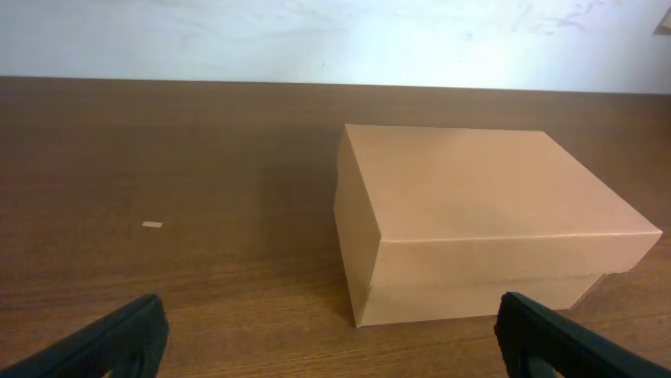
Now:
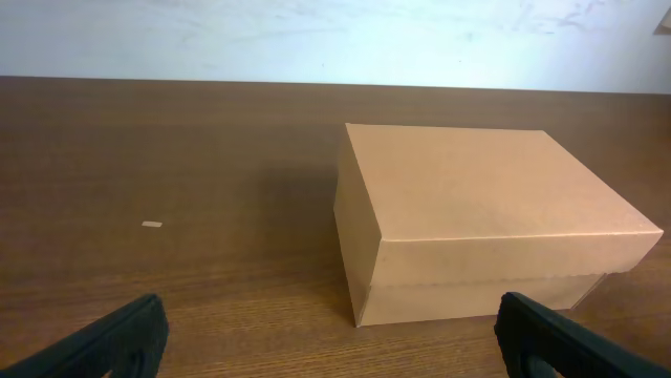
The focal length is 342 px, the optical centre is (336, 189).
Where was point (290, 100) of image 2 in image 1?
[290, 100]
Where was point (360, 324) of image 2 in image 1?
[360, 325]
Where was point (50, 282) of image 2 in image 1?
[51, 283]
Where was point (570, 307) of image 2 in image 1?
[570, 307]
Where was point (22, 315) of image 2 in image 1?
[23, 315]
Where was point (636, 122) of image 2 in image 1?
[636, 122]
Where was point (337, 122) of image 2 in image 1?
[336, 123]
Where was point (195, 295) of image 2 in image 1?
[195, 295]
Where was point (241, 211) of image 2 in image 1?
[241, 211]
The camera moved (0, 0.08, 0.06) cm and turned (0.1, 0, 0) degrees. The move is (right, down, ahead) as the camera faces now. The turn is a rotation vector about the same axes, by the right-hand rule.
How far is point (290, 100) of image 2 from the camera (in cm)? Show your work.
Match in image 1: (290, 100)
Lens distortion: small
With the camera's turn undone = (290, 100) rotated by (-0.1, 0, 0) degrees = (290, 101)
Disparity in y = 101 − 100 = 1 px, too small to triangulate
Depth ≈ 54.6 cm
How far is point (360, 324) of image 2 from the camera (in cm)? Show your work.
Match in image 1: (360, 325)
Lens distortion: small
With the camera's turn undone = (360, 325) rotated by (-0.1, 0, 0) degrees = (360, 326)
Disparity in y = 326 − 324 = 2 px, too small to triangulate
Depth ≈ 25.8 cm
